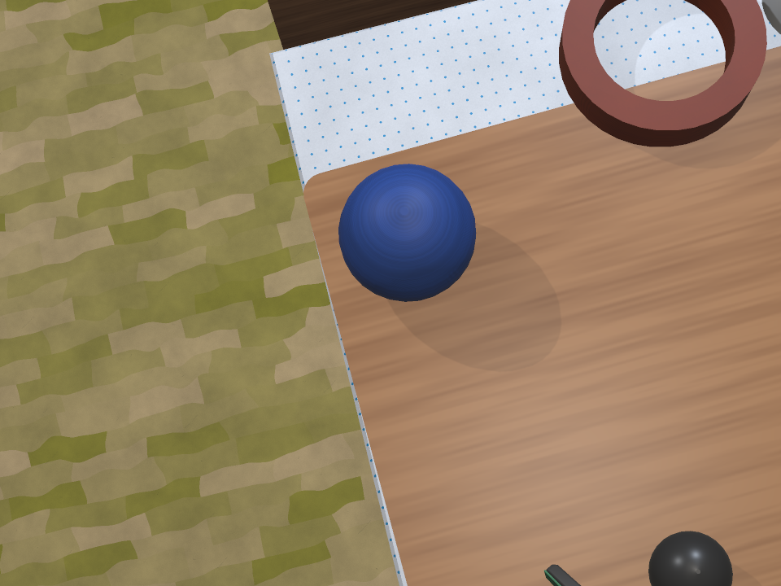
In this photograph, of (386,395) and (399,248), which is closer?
(399,248)

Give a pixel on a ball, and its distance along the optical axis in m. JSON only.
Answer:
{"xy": [690, 561], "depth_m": 0.564}

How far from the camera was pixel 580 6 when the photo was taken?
0.66 meters

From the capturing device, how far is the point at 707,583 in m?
0.56

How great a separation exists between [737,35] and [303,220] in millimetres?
985

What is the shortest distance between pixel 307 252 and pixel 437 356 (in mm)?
949

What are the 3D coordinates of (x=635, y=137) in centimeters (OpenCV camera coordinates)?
(13.3, -8.5, 64.9)

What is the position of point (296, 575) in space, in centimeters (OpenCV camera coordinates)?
(-11.5, 34.7, 146.7)

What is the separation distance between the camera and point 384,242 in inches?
22.96

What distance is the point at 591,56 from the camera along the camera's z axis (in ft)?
2.12

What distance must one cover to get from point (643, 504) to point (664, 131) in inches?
7.73

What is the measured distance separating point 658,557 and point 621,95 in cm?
24.3

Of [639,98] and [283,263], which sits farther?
[283,263]

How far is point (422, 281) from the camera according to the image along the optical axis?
0.59 metres

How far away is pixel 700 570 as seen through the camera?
562mm

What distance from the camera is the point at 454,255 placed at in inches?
23.32

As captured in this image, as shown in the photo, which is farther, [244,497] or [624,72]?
[244,497]

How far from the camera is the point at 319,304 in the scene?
1.55 metres
